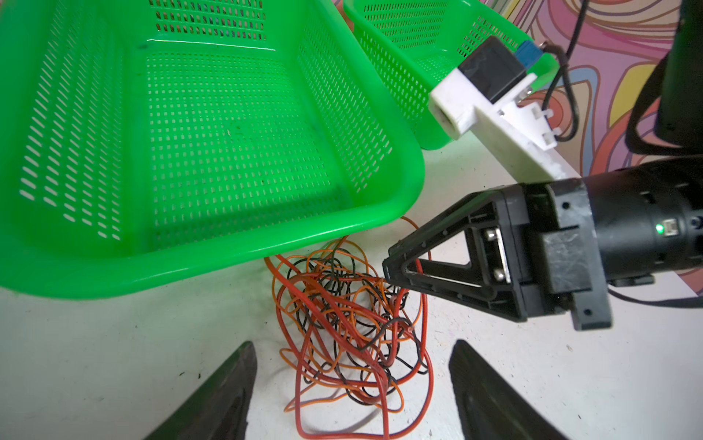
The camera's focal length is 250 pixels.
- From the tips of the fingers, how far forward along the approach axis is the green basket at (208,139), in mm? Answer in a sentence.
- Moving straight along its axis, the tool tip reaches the level of the green basket at (208,139) after 213 millimeters.
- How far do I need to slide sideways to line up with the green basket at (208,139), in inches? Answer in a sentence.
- The horizontal offset in the image from the tool tip to the green basket at (208,139) is 6.2 inches left.
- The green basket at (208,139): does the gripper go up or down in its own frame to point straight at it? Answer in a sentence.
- To aim directly at the green basket at (208,139), the end effector must shift, in its own frame, up.
